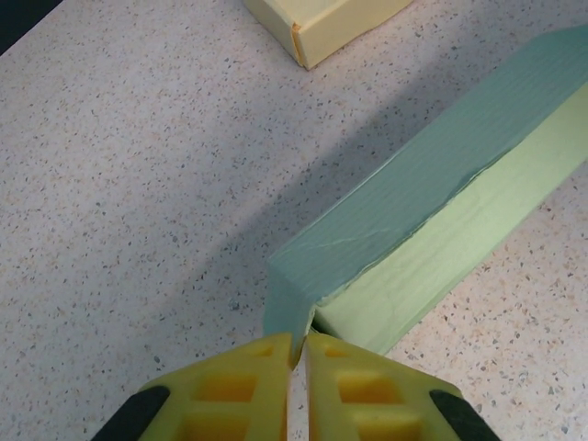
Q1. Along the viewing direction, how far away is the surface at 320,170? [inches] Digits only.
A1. 10.4

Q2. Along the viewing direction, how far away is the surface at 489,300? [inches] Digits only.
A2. 8.2

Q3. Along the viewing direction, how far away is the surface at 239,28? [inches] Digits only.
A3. 13.2

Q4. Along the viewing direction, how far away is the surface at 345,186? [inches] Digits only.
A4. 10.0

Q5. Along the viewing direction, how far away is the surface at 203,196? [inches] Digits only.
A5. 11.0

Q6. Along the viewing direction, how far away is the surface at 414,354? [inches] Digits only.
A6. 8.2

